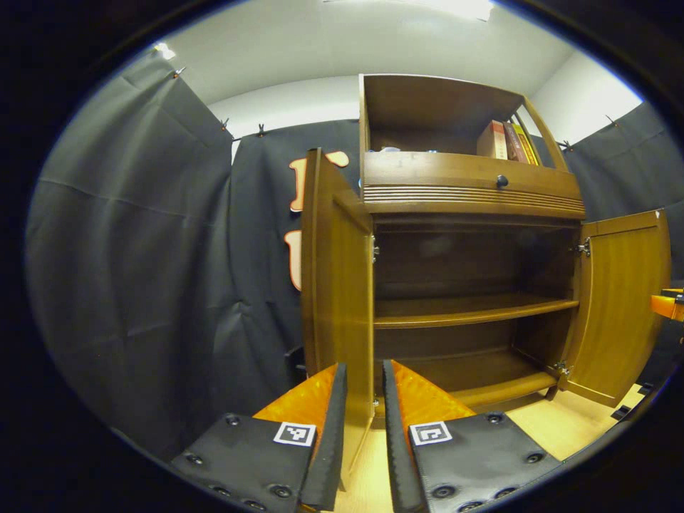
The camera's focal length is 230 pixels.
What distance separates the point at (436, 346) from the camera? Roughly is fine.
73 cm

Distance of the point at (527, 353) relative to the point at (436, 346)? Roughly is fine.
36 cm

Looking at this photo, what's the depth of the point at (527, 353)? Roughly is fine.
54 cm

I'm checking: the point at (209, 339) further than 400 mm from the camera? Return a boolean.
true

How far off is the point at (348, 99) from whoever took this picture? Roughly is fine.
146 cm

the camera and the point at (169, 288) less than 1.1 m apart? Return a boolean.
true

